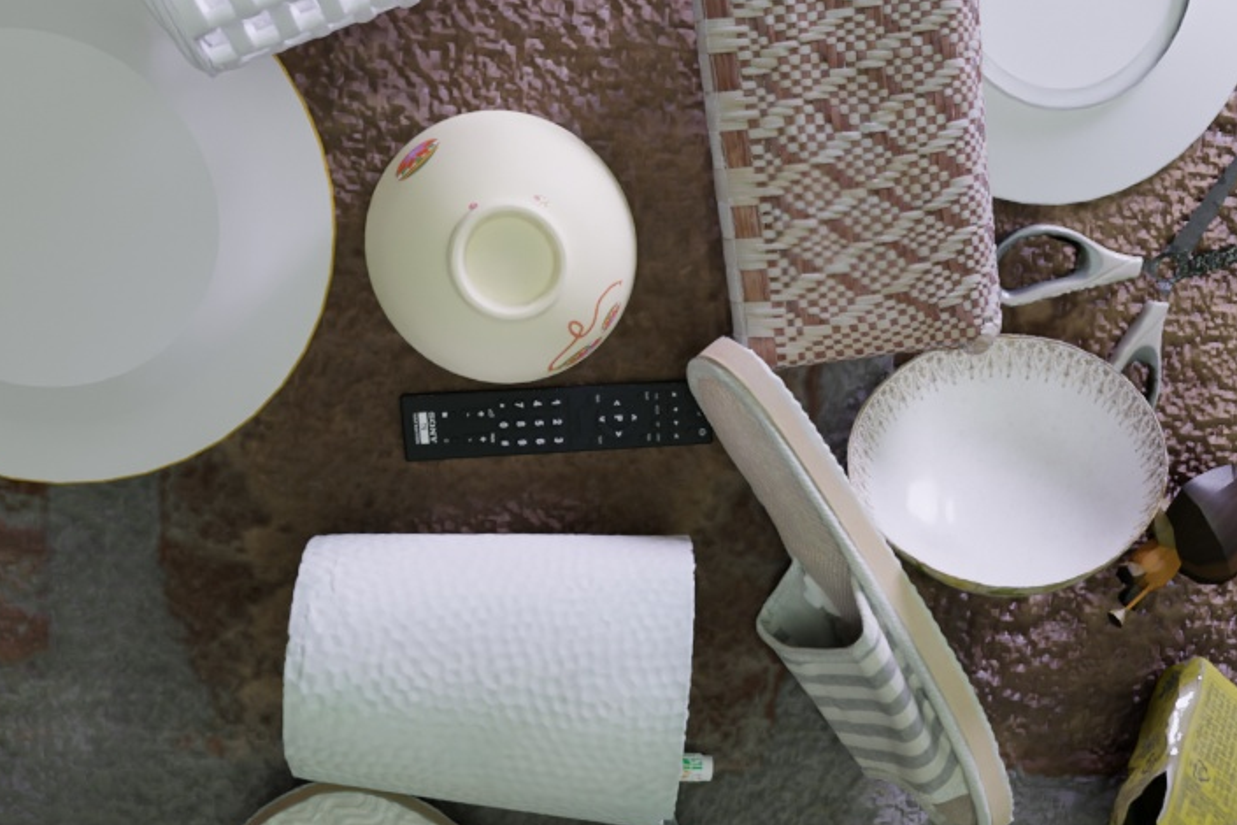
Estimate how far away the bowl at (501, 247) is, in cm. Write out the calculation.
Edges: (501, 110), (501, 385)
True size ≈ 11.6 cm
Size in the image = 385 - 110 = 275 px
Focal length ≈ 1610 px
Distance = focal length × true size / size in the image = 1610 × 11.6 / 275 = 67.9 cm
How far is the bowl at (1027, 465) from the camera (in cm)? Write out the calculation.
Edges: (847, 465), (1168, 465)
True size ≈ 15.0 cm
Size in the image = 1168 - 847 = 321 px
Distance = focal length × true size / size in the image = 1610 × 15.0 / 321 = 75.2 cm
